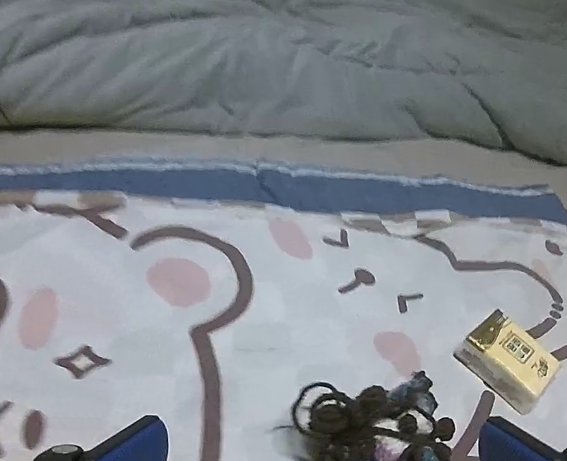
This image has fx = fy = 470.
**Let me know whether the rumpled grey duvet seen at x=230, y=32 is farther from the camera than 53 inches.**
no

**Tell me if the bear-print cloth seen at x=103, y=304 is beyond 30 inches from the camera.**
no

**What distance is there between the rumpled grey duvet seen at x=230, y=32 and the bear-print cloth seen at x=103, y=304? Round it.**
roughly 16 inches

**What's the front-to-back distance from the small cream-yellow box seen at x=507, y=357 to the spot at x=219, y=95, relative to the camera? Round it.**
roughly 9 inches

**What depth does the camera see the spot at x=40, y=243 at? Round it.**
roughly 13 inches

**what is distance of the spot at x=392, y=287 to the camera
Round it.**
roughly 15 inches

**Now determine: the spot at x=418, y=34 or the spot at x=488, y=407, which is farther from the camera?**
the spot at x=418, y=34

